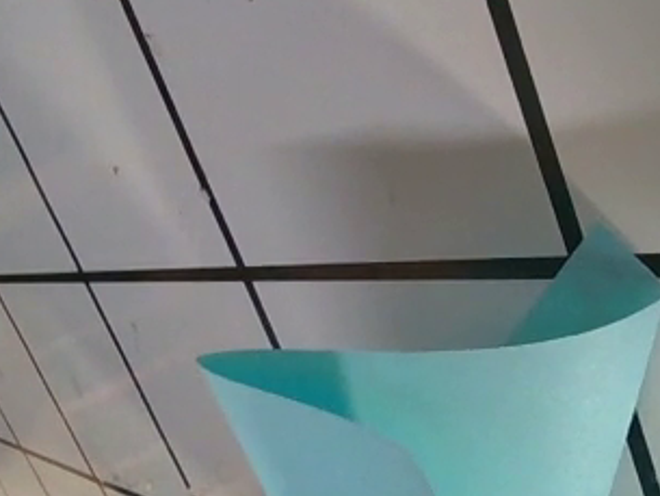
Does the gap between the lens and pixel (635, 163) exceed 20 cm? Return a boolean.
false
